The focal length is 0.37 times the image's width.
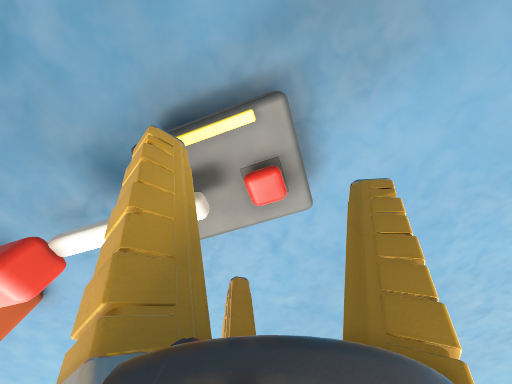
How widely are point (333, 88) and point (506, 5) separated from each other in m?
0.156

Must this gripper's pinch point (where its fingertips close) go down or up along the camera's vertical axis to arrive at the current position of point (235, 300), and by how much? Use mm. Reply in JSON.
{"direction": "down", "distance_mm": 54}

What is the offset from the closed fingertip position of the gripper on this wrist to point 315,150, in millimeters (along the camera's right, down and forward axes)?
(68, -63, 102)

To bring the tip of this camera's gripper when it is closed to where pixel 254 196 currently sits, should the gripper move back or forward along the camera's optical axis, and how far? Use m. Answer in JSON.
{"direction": "forward", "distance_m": 0.045}

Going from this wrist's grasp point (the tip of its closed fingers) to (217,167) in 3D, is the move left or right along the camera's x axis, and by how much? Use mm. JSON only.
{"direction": "left", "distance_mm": 37}

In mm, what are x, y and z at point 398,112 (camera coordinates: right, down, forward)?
(154, -86, 218)

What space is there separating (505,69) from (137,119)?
1.248 ft

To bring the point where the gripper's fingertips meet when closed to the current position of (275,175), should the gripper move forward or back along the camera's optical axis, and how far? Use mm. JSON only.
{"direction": "forward", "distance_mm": 36}

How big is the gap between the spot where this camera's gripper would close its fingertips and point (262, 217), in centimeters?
8.0

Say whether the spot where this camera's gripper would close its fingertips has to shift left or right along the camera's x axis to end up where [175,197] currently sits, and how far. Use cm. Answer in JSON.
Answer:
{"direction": "left", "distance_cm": 3.1}

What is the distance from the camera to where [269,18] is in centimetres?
18.2

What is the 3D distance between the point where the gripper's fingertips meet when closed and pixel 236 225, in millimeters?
89

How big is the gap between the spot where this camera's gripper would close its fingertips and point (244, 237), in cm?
17.0

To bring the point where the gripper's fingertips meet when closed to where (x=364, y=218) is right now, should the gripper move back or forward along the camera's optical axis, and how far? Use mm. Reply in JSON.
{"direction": "back", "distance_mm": 44}

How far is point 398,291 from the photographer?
0.060 m

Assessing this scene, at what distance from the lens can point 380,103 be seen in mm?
214

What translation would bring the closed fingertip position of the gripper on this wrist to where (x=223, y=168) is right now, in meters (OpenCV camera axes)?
(-0.032, -0.037, 0.054)

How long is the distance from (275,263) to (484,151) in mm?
300

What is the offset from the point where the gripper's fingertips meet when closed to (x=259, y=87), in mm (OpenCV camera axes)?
(2, -122, 72)

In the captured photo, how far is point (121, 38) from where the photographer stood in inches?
7.39
